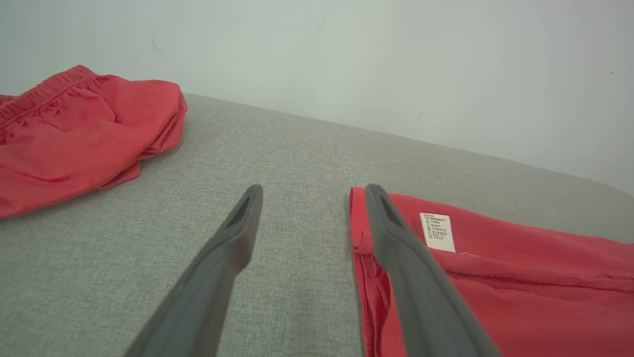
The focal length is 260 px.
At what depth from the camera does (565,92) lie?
1.851 feet

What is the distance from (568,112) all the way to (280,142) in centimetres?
69.6

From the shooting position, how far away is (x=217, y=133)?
0.996ft

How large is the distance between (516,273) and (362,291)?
137mm

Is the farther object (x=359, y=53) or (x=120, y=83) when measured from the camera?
(x=359, y=53)

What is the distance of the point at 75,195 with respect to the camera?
176mm

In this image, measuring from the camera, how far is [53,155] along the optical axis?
18.2 cm

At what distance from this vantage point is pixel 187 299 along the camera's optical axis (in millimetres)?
62

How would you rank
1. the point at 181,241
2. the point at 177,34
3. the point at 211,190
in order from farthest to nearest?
the point at 177,34 → the point at 211,190 → the point at 181,241

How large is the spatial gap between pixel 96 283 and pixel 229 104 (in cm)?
29.1

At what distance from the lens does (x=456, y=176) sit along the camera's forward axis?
0.354 m

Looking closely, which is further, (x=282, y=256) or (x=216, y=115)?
(x=216, y=115)

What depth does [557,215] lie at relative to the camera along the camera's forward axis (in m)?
0.332

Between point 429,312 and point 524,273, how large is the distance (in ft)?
0.689

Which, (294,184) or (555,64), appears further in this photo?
(555,64)

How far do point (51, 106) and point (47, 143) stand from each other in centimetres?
7.4

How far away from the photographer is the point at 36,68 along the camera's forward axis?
1.723 ft

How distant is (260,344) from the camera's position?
14.1cm

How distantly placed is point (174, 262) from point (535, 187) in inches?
19.64

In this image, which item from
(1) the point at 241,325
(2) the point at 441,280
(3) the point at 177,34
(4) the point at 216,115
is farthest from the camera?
(3) the point at 177,34

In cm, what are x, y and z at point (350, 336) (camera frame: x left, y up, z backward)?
(-2.1, -9.8, -15.4)

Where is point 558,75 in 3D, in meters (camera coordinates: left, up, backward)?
(-0.523, 0.224, -0.546)

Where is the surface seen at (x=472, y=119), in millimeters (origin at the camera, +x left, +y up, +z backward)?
(-360, 135, -598)
